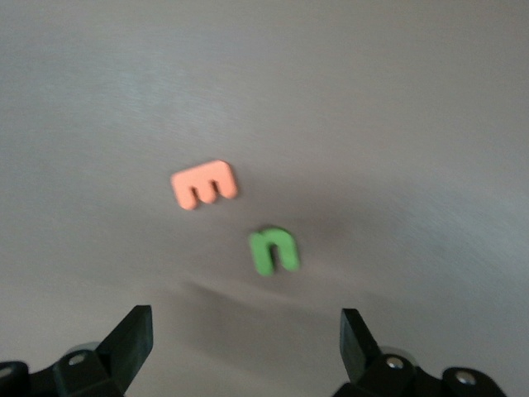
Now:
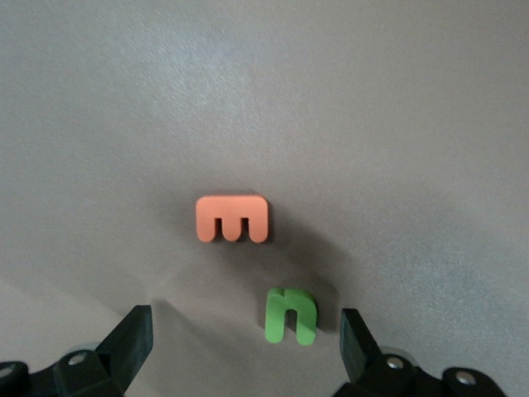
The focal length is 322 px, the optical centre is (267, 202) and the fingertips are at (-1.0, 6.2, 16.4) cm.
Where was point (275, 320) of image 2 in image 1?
[262, 256]
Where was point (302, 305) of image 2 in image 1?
[280, 239]
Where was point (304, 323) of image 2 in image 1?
[286, 253]
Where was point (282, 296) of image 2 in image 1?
[261, 235]
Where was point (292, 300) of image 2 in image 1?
[271, 237]
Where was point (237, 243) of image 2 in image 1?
[214, 204]
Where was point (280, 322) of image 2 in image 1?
[266, 256]
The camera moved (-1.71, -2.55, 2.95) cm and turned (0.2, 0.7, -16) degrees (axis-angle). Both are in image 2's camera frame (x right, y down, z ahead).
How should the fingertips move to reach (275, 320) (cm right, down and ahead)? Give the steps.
In image 1: (262, 256)
Lens distortion: small
Without the rotation = (262, 256) rotated by (-0.2, -0.7, 16) degrees = (243, 253)
Parallax in y = 253 - 320 = -67 px
Pixels from centre = 253 - 202 = 51 px
Depth = (focal length * move down - pixels from centre * move ahead) / parallax = (322 * (-2.55) - 51 * 2.95) / (-67) = (-821.1 - 150.45) / (-67) = -971.55 / (-67) = 14.5 cm
Right of the camera = (x - centre x) * depth / focal length = (275 - 267) * 14.5 / 322 = 0.4 cm
Down from the camera = (y - centre y) * depth / focal length = (320 - 202) * 14.5 / 322 = 5.3 cm
Offset = (right, down, depth) - fingertips = (0.4, 5.3, 14.5) - (-1.0, 6.2, 16.4) = (1.4, -0.9, -1.9) cm
Between the fingers? yes
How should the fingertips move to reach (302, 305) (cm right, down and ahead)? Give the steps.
In image 1: (280, 239)
Lens distortion: small
Without the rotation = (280, 239) rotated by (-0.2, -0.7, 16) degrees = (265, 242)
Parallax in y = 242 - 305 = -63 px
Pixels from centre = 242 - 202 = 40 px
Depth = (focal length * move down - pixels from centre * move ahead) / parallax = (322 * (-2.55) - 40 * 2.95) / (-63) = (-821.1 - 118) / (-63) = -939.1 / (-63) = 14.9 cm
Right of the camera = (x - centre x) * depth / focal length = (302 - 267) * 14.9 / 322 = 1.6 cm
Down from the camera = (y - centre y) * depth / focal length = (305 - 202) * 14.9 / 322 = 4.8 cm
Offset = (right, down, depth) - fingertips = (1.6, 4.8, 14.9) - (-1.0, 6.2, 16.4) = (2.6, -1.4, -1.5) cm
Between the fingers? maybe
